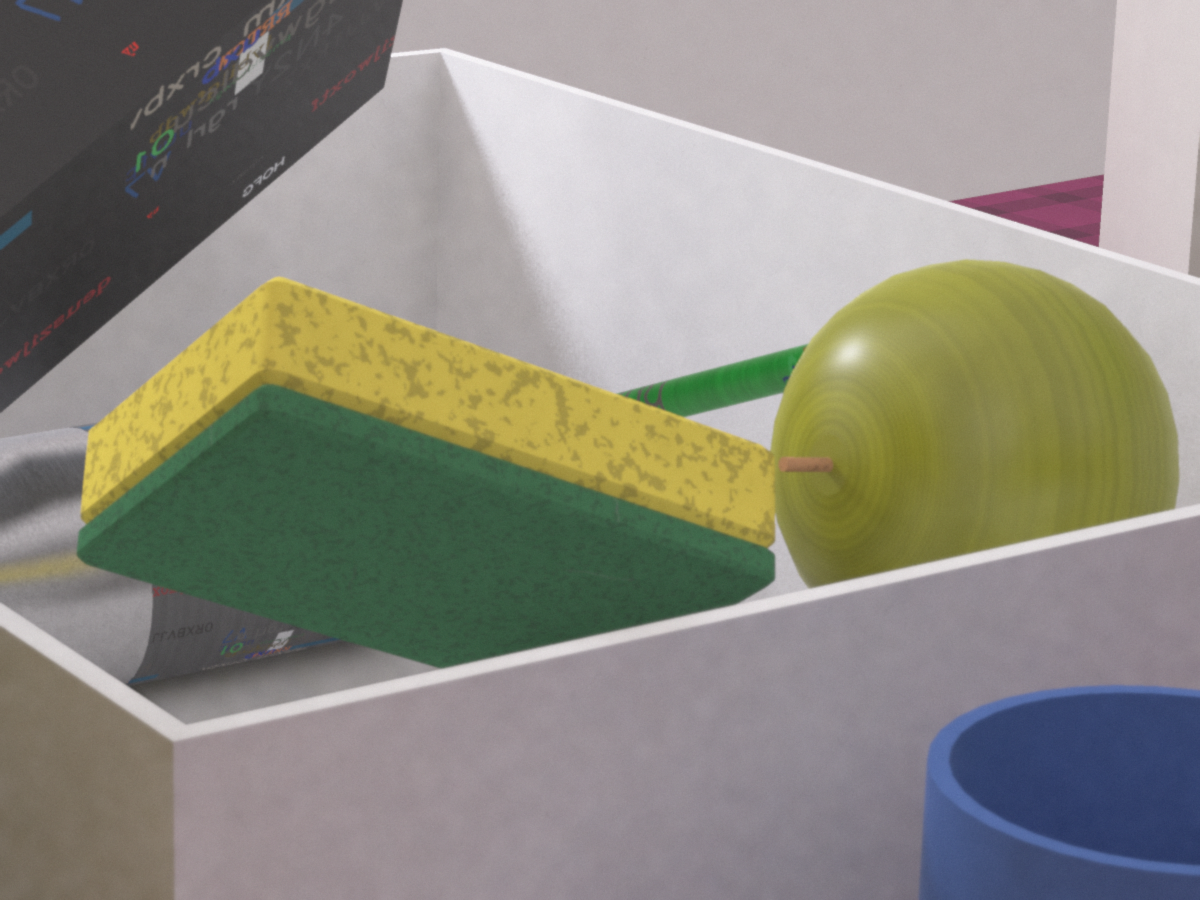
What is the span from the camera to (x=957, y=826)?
0.460m

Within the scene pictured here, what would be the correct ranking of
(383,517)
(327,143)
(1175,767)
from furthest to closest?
(327,143) > (383,517) > (1175,767)

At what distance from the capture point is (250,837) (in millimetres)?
459

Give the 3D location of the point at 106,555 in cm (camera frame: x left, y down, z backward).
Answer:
(8.1, 1.7, -56.3)

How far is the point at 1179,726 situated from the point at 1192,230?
0.359m

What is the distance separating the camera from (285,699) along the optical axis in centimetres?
78.2

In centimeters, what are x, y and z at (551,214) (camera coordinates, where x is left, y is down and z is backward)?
(1.3, -6.1, -88.8)

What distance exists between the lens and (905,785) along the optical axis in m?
0.529

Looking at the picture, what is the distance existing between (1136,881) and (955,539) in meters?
0.142

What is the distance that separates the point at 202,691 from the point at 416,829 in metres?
0.317

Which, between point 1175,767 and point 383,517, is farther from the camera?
point 383,517

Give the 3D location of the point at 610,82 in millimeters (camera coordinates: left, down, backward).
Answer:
(-12, -416, -3873)

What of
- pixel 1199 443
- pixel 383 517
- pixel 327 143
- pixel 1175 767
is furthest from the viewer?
pixel 327 143

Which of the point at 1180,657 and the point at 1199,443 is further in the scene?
the point at 1199,443

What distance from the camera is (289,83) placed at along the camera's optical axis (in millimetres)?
750

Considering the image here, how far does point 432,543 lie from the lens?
0.558 m

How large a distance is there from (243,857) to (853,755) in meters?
0.107

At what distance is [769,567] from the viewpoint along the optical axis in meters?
0.567

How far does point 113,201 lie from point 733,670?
0.260 meters

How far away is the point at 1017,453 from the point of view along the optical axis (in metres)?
0.575

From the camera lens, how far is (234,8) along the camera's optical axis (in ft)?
2.297

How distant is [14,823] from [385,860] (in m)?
0.059
